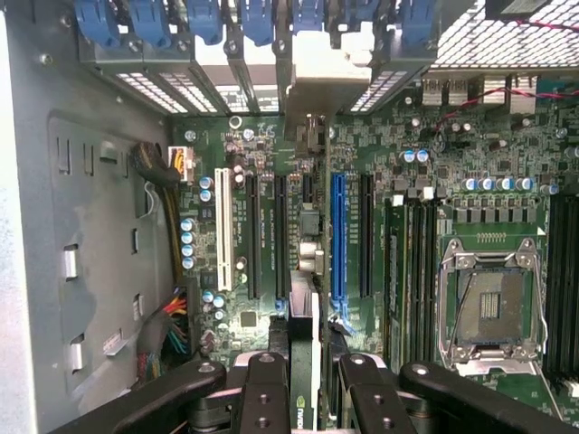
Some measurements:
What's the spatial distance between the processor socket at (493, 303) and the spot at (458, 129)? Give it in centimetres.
About 13 centimetres apart.
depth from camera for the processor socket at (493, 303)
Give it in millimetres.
The camera is 266 millimetres from the processor socket at (493, 303).
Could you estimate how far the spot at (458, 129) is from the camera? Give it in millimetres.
About 246 millimetres from the camera.
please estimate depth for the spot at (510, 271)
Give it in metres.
Roughly 0.26 metres from the viewpoint.
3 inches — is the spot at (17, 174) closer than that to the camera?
Nope
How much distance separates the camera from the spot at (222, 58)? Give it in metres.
The depth is 0.15 metres.
